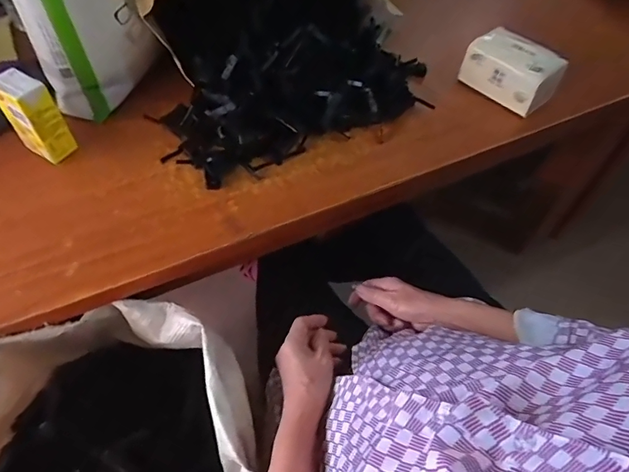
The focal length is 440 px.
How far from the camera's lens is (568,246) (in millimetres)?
1332

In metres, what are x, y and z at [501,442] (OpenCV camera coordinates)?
(0.108, 0.119, 0.256)

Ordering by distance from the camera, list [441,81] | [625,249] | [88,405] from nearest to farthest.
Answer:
[88,405] → [441,81] → [625,249]

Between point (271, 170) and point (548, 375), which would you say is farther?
point (271, 170)

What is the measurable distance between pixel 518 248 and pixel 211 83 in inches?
41.84

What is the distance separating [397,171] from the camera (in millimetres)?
640

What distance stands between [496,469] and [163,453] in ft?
1.506

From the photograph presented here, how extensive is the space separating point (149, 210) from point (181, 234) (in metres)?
0.061

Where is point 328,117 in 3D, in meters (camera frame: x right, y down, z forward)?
(0.020, -0.174, 0.651)

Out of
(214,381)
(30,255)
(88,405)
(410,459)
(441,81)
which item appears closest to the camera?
(410,459)

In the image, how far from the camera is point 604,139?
864 millimetres

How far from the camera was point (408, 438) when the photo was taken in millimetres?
305

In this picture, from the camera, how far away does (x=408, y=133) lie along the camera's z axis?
0.659 meters

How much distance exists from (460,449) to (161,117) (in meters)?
0.610

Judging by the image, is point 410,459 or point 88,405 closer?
point 410,459

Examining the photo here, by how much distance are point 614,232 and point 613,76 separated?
2.437 ft

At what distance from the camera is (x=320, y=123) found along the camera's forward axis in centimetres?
65.3

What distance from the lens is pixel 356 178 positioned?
2.092 ft

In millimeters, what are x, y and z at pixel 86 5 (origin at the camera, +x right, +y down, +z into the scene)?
(-304, -306, 590)

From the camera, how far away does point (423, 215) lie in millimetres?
1242

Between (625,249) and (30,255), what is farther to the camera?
(625,249)

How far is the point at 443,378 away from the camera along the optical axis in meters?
0.373

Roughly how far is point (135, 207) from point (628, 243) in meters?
1.362
